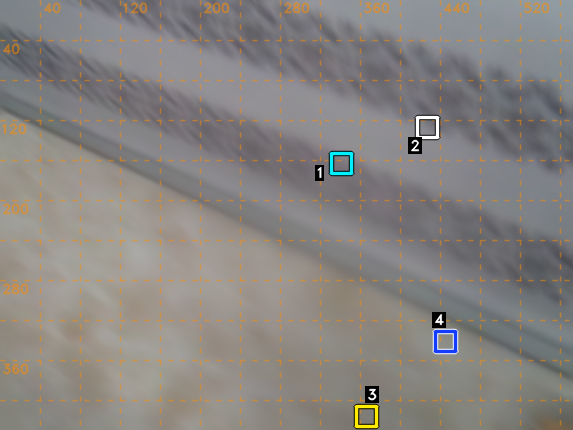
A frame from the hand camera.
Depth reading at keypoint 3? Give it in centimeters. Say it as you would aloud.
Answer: Fifty centimetres
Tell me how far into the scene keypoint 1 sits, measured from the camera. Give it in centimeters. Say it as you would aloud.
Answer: Fifty-eight centimetres
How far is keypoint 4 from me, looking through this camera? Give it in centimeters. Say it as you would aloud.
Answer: Fifty-six centimetres
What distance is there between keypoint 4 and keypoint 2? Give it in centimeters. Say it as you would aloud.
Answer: Twenty centimetres
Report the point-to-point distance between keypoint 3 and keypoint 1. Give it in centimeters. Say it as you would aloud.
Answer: Twenty-four centimetres
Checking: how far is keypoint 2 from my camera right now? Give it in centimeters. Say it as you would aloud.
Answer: Fifty centimetres
